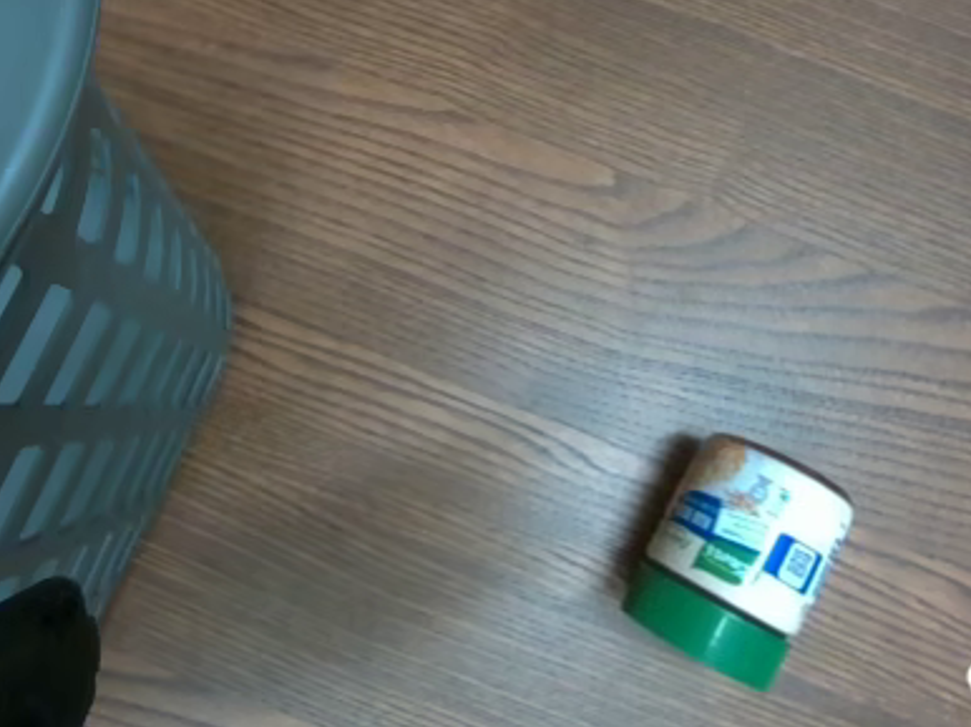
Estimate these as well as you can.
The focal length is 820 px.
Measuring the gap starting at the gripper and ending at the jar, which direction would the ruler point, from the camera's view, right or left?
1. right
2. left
1. right
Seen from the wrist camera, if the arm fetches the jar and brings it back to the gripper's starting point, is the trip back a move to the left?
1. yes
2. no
1. yes
